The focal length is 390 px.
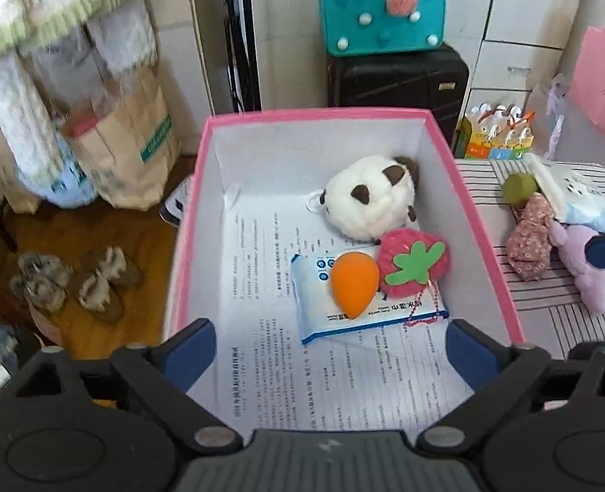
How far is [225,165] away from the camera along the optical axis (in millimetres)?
368

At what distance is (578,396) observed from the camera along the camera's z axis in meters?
0.063

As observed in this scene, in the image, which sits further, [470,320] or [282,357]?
[282,357]

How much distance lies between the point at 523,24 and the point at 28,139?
1.371m

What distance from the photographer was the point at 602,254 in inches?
5.53

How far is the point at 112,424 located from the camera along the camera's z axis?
6.1cm

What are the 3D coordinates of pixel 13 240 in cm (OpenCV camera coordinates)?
(-108.2, -1.1, 116.6)

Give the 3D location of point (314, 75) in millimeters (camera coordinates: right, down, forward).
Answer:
(31, -499, 1072)

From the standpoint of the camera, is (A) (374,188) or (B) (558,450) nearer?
(B) (558,450)

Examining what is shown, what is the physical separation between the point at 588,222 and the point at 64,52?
1.365 m

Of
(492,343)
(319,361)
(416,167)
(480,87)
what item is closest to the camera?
(492,343)

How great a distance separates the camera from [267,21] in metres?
0.917

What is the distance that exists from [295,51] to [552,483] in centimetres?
112.0

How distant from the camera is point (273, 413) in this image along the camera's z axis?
0.281 metres

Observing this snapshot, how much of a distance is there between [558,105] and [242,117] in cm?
119.3

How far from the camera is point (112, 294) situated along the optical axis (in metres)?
1.062

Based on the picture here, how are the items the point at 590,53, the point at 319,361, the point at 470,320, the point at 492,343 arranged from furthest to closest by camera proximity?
the point at 590,53 > the point at 319,361 > the point at 470,320 > the point at 492,343

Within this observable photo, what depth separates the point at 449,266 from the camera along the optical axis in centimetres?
30.8

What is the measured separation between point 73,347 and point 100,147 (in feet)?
1.939

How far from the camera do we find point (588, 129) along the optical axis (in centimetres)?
93.0

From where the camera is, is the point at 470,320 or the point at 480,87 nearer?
the point at 470,320

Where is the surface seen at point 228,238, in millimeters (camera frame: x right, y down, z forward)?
(-73, -7, 379)

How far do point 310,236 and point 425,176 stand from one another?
124 millimetres
